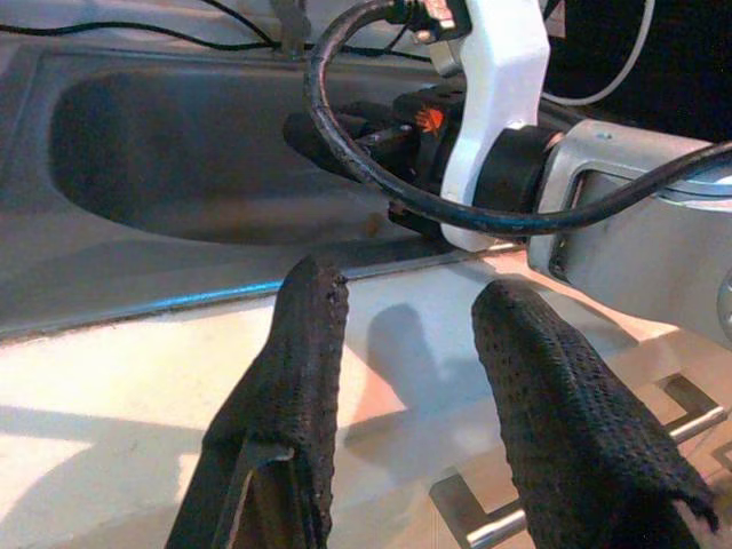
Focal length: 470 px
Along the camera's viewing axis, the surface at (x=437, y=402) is 5.7 inches out.
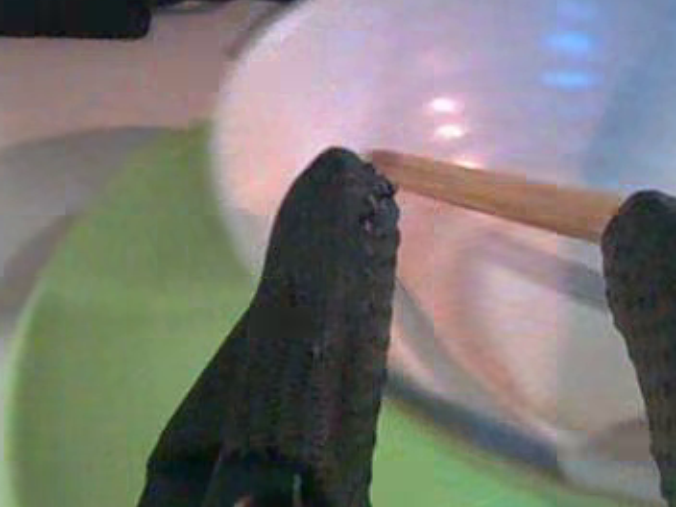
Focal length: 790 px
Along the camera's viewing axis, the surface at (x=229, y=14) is 15.4 inches out.
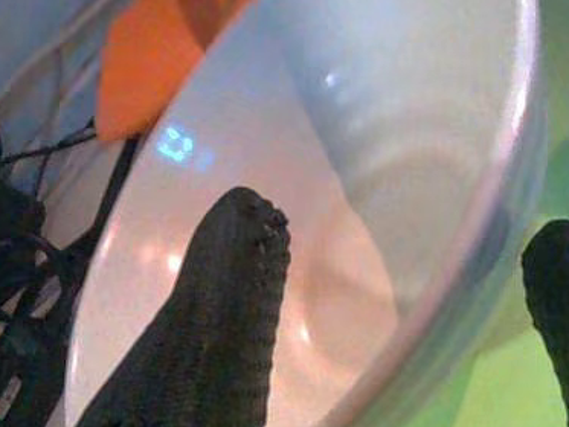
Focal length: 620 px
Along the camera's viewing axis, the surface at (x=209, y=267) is 3.2 inches out.
